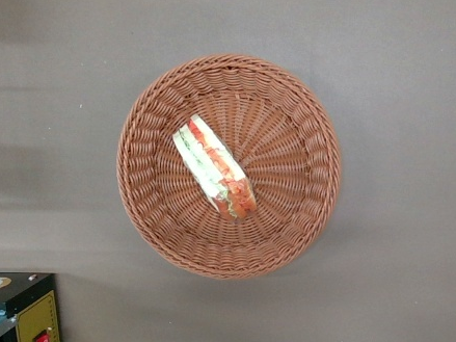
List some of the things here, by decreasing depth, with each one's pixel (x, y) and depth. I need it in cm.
- brown wicker basket: [271, 123], 55.4 cm
- wrapped sandwich: [225, 185], 45.7 cm

